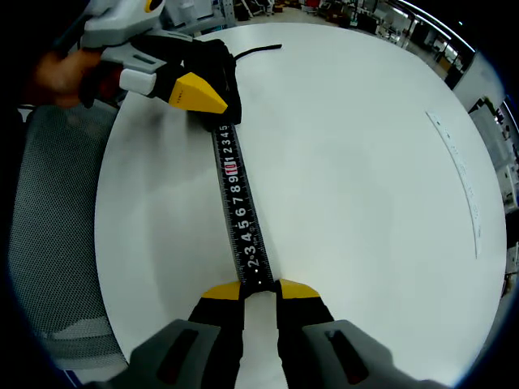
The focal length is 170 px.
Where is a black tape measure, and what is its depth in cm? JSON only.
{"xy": [251, 261], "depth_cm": 11.4}
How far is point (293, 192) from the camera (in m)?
0.143
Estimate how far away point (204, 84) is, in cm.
10.8
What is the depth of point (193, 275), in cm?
12.7
